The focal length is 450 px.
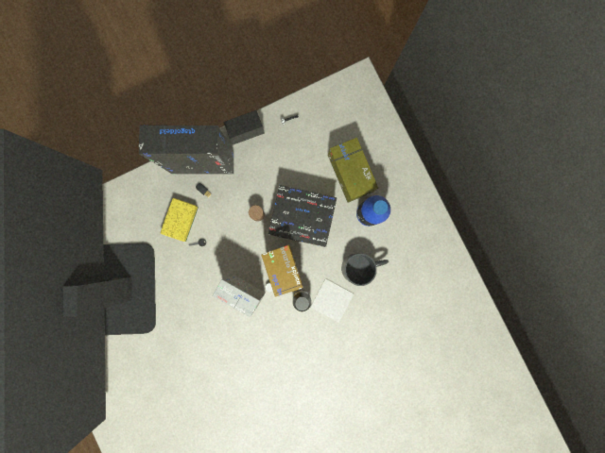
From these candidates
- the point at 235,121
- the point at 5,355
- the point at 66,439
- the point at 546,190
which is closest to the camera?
the point at 5,355

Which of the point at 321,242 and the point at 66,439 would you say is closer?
the point at 66,439

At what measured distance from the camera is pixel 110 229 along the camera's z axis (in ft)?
3.62

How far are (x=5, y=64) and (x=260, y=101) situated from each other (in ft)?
3.51

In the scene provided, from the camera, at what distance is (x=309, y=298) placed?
3.347 ft

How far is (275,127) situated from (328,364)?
1.970ft

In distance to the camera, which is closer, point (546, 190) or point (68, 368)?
point (68, 368)

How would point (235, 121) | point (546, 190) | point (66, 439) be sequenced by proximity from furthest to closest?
point (235, 121)
point (546, 190)
point (66, 439)

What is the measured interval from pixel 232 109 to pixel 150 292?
1.01m

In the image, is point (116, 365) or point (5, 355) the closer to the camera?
point (5, 355)

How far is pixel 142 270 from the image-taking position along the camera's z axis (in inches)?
42.83

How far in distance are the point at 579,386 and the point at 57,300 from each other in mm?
1259

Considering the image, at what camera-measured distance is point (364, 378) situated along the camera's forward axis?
109.0 cm

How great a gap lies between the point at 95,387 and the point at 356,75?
0.94 meters

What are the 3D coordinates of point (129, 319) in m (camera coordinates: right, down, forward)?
(-0.417, 0.225, 1.081)

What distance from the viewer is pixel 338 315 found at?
43.07 inches

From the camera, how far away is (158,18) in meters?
1.87

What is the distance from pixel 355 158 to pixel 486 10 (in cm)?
38.6

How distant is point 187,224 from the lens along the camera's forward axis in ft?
3.53

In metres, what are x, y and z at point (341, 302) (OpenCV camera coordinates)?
(0.096, 0.186, 1.096)

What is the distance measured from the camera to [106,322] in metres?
1.08

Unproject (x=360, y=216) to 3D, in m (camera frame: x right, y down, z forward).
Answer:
(0.137, -0.023, 1.051)

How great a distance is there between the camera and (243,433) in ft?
3.54
